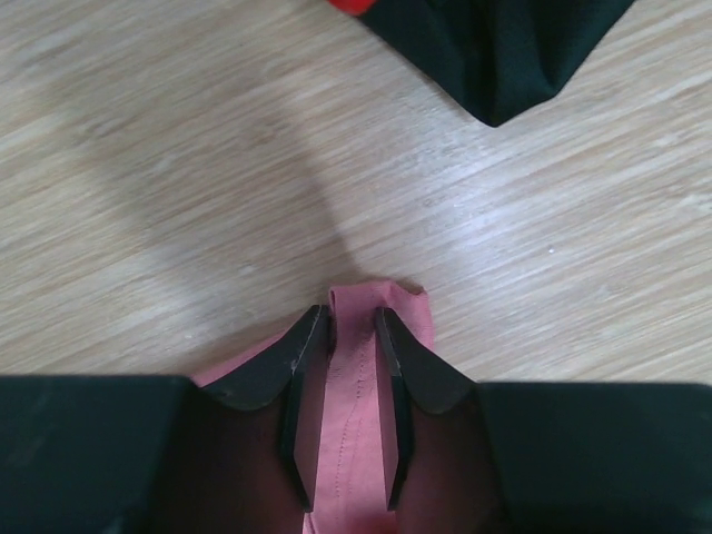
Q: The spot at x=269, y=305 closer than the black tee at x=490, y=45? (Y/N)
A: N
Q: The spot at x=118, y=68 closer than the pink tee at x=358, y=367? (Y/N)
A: Y
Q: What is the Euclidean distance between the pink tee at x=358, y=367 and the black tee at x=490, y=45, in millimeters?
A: About 112 mm.
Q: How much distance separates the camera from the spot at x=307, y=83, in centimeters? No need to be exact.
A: About 13 cm.
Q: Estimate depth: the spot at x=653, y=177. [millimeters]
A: Depth: 146 mm.
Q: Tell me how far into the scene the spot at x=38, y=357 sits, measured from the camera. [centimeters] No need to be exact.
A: The depth is 15 cm.
